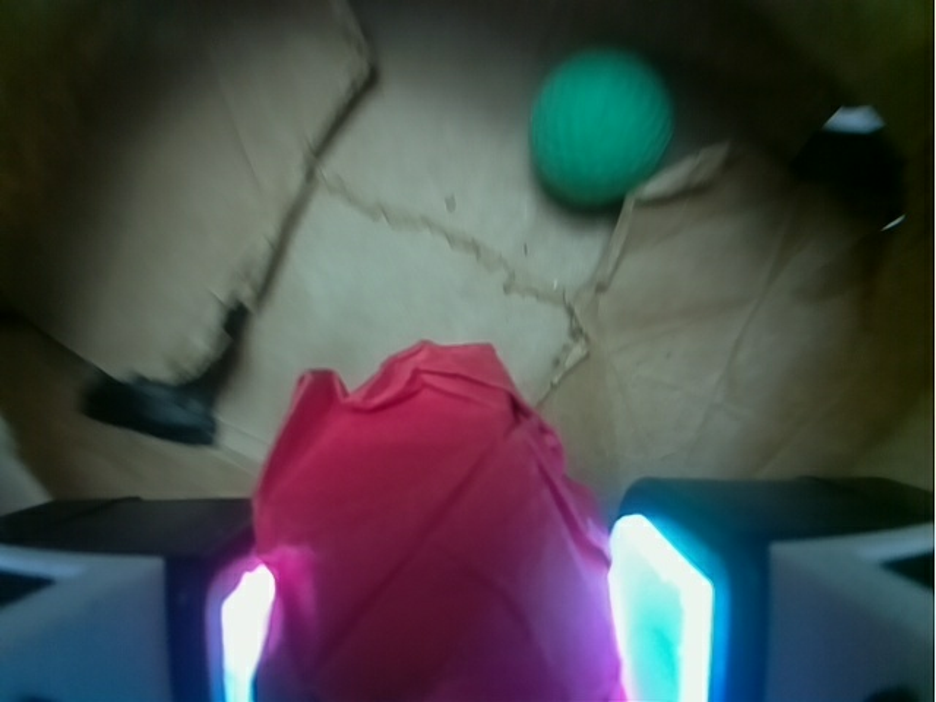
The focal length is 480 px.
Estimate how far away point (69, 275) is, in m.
0.170
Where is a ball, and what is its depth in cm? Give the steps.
Location: (601, 126)
Edge pixels: (530, 129), (673, 129)
Apparent size = 673 - 530 = 143 px
Actual size: about 3.8 cm
Distance = focal length * actual size / apparent size = 480 * 3.8 / 143 = 12.8 cm
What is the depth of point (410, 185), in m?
0.162
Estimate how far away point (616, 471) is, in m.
0.164
